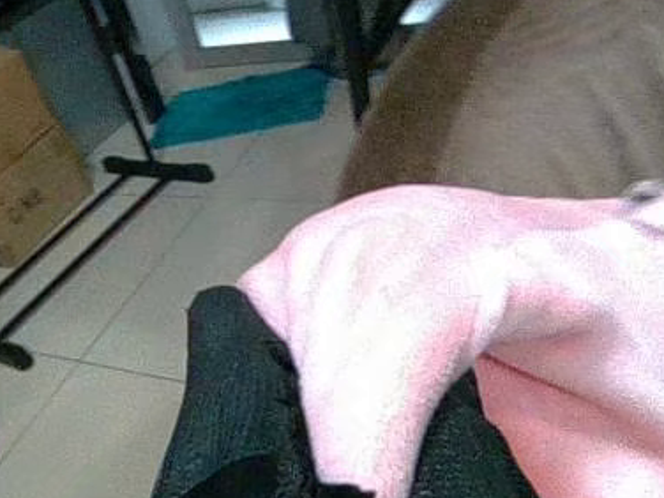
For this image, determine the depth of point (292, 311). -> That's 0.073 metres.
quick q: point (384, 440) farther from cam than point (617, 470)? Return a boolean. -> false
Distance of point (592, 186) from camera < 0.22 metres? Return a boolean. -> false
Estimate the distance from the camera to point (596, 474). -> Around 0.106 metres.
What depth does the camera see point (378, 255) at? -> Close to 0.076 metres.
In this photo, does point (467, 301) lie less than 0.18 metres from the point the shot was taken from? Return a boolean. -> true
How long would a straight line from point (292, 311) to point (384, 440) be? -> It comes to 0.018 metres.
Can you estimate how far point (617, 470) is from point (592, 186)? -> My estimate is 0.449 metres.
